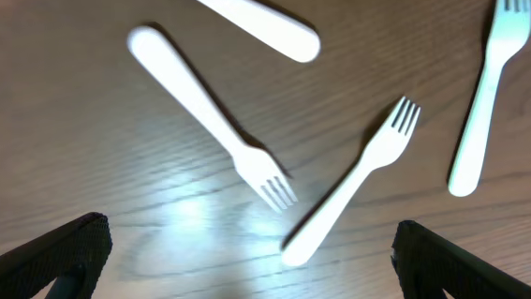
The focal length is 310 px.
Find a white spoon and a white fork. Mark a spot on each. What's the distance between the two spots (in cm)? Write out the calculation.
White spoon: at (280, 31), depth ≈ 19.7 cm
White fork: at (154, 53), depth ≈ 19.9 cm
Difference across the image ≈ 8.3 cm
Depth difference = 19.9 − 19.7 = 0.2 cm
Distance = √(difference across the image² + depth difference²) = √(8.3² + 0.2²) = 8.3 cm
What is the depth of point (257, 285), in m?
0.265
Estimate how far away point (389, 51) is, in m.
0.208
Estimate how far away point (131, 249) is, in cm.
24.9
